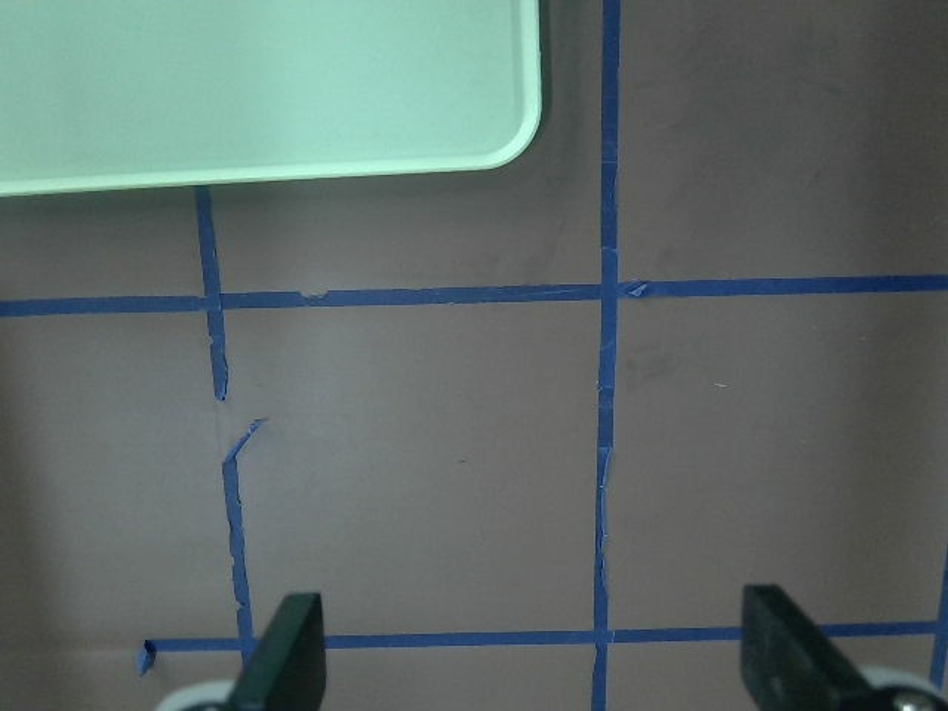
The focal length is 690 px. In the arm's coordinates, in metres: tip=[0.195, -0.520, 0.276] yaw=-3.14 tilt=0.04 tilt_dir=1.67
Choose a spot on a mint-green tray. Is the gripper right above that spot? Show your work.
Mint-green tray: at (126, 92)
Spot straight below the gripper: (497, 386)
Offset right in the image ≈ -0.212 m
Offset up in the image ≈ 0.181 m
Image right, in the arm's axes = (cos(yaw), sin(yaw)) = (cos(-3.14), sin(-3.14)) = (-1.000, -0.002)
Image up, in the arm's axes = (-sin(yaw), cos(yaw)) = (0.002, -1.000)
Move = offset right × image right + offset up × image up = -0.212 × (-1.000, -0.002) + 0.181 × (0.002, -1.000) = (0.212, -0.181) m
Goal = tip + move = (0.195, -0.520) + (0.212, -0.181) = (0.407, -0.701) m
Distance to move = √(0.212² + (-0.181)²) = 0.279 m
Lined up (within 0.02 m)? 0.279 ≥ 0.02, so no
